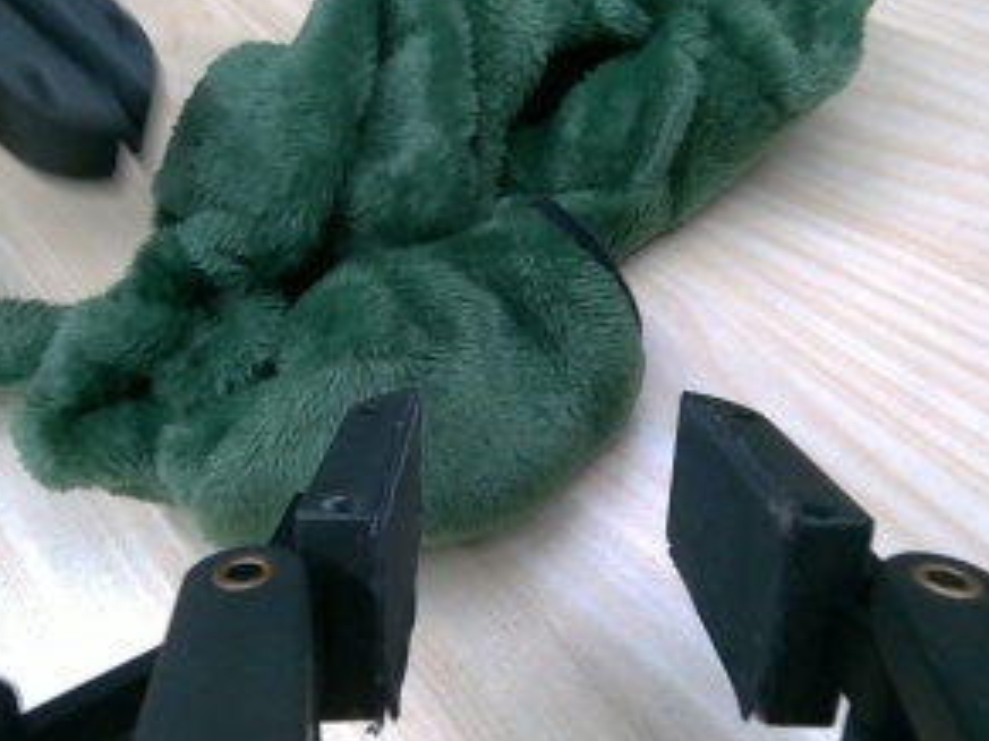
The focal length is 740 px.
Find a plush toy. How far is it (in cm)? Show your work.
Pixel: (429, 164)
Edge pixels: (255, 45), (607, 437)
Apparent span = √((607 − 255)² + (437 − 45)²) = 527 px
Physical span ≈ 10.5 cm
Depth = focal length × physical span / apparent span = 740 × 10.5 / 527 = 14.7 cm
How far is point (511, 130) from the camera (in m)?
0.185
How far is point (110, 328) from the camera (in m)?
0.137
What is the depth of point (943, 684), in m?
0.055
